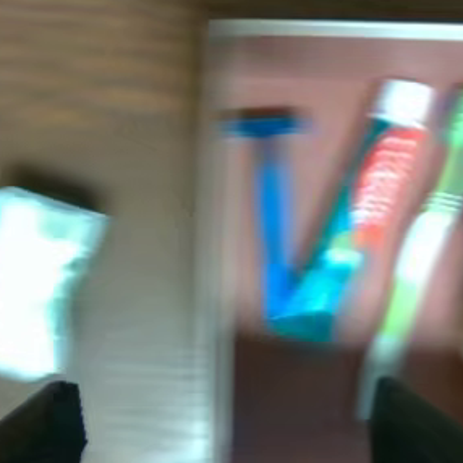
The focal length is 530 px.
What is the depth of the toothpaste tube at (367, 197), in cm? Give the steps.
Actual size ≈ 15.0 cm
Edge pixels: (302, 339), (419, 85)
Size in the image = √((419 - 302)² + (339 - 85)²) = 280 px
Depth = focal length × actual size / size in the image = 530 × 15.0 / 280 = 28.4 cm
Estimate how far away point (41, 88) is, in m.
0.28
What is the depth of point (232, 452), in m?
0.25
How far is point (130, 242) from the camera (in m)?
0.28
